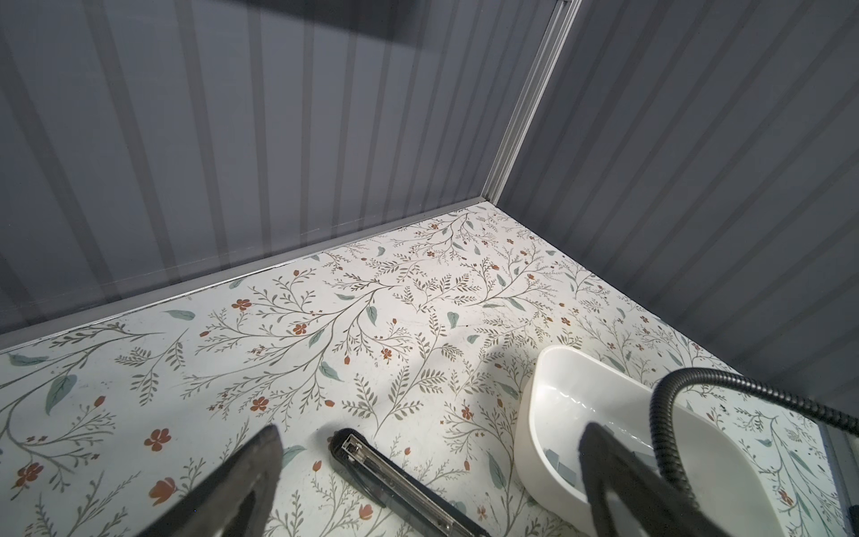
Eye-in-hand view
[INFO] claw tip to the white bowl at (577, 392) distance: 363 millimeters.
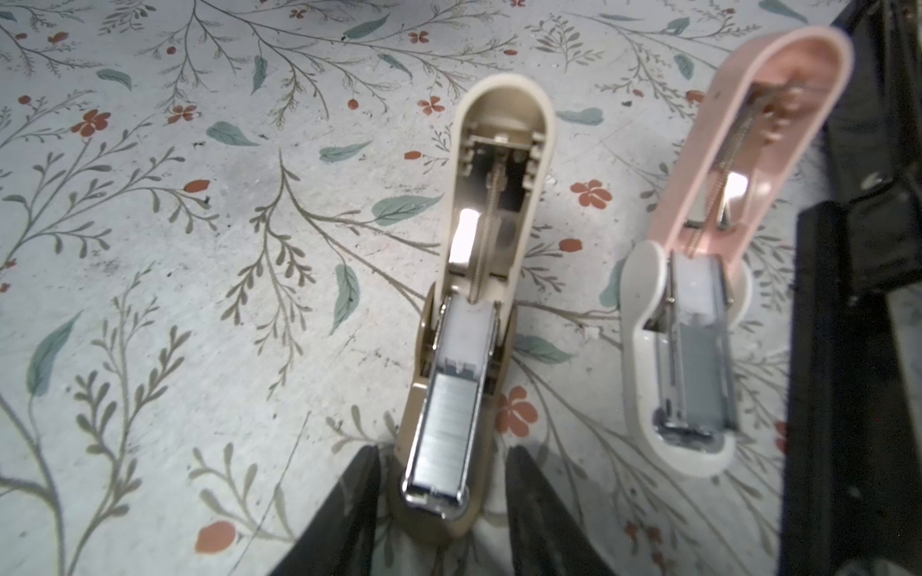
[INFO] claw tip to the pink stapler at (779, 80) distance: 131 millimeters.
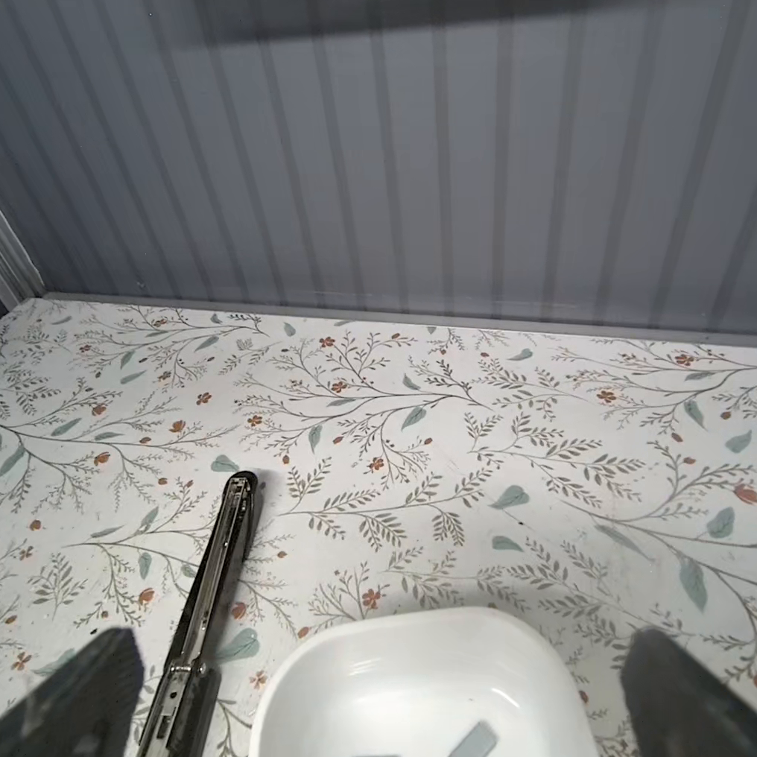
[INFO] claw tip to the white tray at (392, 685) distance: 246 millimeters.
